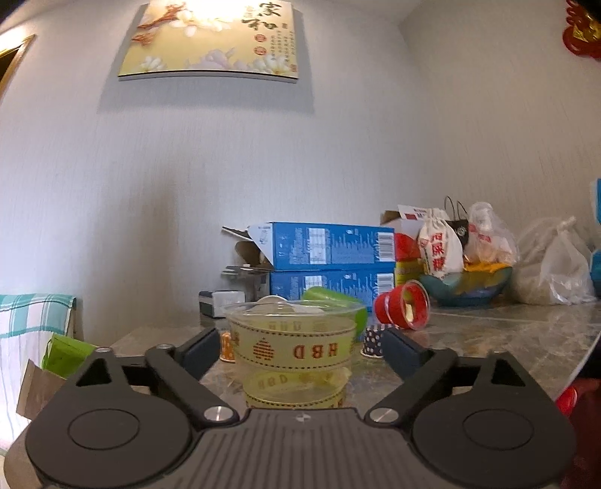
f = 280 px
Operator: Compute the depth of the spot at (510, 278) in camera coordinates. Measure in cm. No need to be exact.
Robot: I'd estimate 52 cm.
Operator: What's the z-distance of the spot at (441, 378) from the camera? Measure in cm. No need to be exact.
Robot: Around 7 cm.
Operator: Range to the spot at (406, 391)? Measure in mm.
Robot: Roughly 68 mm.
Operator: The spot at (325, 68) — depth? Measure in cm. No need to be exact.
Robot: The camera is 99 cm from the spot at (325, 68).
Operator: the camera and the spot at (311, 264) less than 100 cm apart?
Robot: Yep.
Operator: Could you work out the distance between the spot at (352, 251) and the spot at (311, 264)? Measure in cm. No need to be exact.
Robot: I'd say 11 cm.
